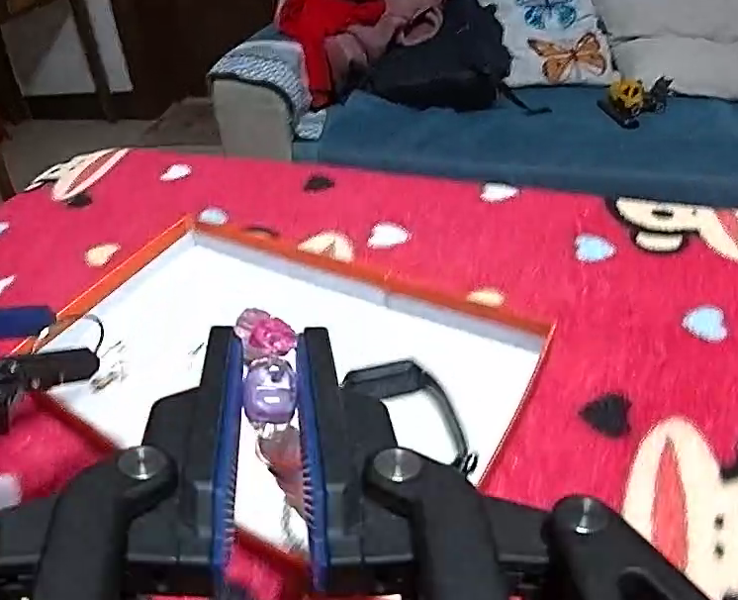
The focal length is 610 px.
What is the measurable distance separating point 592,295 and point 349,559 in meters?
0.37

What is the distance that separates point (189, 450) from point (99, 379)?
1.087 ft

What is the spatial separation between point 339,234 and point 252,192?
0.388 feet

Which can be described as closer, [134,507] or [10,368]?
[134,507]

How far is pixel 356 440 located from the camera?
92mm

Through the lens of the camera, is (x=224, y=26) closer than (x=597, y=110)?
No

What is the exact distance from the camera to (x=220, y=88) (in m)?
1.35

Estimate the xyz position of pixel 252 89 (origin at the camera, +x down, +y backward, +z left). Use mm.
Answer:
(-487, -1334, 266)

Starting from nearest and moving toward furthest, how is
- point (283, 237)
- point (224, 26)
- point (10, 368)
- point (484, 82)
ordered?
point (10, 368)
point (283, 237)
point (484, 82)
point (224, 26)

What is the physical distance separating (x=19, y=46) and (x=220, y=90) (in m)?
2.02

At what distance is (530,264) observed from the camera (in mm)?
438

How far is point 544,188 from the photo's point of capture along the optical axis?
1.20 m

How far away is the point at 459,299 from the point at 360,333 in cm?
6.8

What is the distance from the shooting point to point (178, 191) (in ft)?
1.89

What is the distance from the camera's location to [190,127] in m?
2.45

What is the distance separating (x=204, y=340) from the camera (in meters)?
0.40

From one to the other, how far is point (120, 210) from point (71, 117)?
2668mm

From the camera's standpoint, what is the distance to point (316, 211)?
525 millimetres

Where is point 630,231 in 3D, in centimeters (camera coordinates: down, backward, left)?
(-4.7, -45.3, -21.1)

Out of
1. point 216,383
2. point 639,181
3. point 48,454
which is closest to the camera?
point 216,383

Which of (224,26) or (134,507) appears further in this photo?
(224,26)

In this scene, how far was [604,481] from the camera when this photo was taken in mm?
299

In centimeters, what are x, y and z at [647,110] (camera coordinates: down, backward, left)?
(-43.1, -134.0, -70.3)
